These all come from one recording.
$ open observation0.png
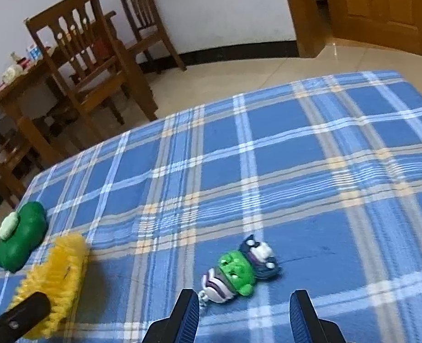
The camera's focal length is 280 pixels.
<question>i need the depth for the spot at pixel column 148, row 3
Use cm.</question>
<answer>186.9 cm</answer>
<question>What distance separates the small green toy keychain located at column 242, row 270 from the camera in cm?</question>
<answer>14.0 cm</answer>
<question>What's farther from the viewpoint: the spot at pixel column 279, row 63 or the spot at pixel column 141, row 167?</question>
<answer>The spot at pixel column 279, row 63</answer>
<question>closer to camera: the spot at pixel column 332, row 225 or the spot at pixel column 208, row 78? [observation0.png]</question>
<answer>The spot at pixel column 332, row 225</answer>
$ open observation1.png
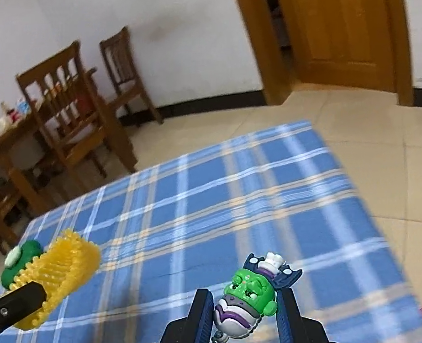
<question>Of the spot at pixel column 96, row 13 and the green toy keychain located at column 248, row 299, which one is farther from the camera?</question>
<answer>The spot at pixel column 96, row 13</answer>
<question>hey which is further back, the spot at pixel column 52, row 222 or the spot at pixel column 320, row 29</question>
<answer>The spot at pixel column 320, row 29</answer>
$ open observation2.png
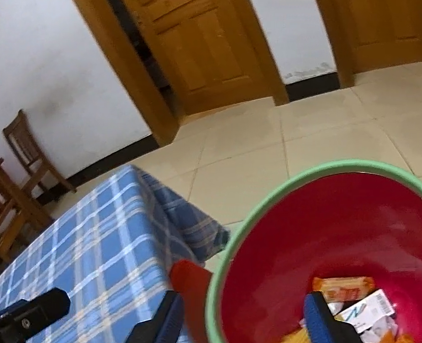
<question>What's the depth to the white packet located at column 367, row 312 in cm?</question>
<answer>33.6 cm</answer>
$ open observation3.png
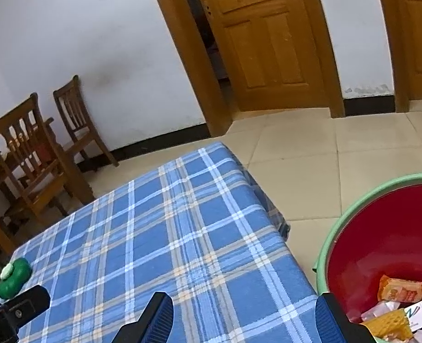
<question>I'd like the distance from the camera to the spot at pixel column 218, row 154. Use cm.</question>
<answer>49.8 cm</answer>
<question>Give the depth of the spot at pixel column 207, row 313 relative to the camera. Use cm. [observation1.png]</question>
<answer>9.9 cm</answer>
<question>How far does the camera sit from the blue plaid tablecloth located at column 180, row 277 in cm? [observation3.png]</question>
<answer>28.2 cm</answer>
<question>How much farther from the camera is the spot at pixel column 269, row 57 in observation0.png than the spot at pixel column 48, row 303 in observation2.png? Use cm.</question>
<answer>169.7 cm</answer>
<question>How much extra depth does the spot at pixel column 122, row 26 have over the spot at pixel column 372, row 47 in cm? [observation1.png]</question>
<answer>52.9 cm</answer>
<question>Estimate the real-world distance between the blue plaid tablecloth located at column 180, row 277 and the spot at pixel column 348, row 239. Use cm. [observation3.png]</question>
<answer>21.1 cm</answer>
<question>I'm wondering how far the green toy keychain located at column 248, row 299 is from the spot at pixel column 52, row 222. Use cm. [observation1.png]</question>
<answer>46.0 cm</answer>
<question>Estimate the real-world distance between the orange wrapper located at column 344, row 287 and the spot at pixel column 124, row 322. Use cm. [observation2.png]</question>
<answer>31.0 cm</answer>
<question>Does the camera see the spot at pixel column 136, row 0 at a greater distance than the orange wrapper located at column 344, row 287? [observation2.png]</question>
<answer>Yes</answer>
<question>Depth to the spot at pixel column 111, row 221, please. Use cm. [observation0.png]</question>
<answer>24.3 cm</answer>
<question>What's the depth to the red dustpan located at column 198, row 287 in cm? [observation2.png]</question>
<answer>34.6 cm</answer>
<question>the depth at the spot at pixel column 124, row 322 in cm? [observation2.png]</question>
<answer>22.5 cm</answer>
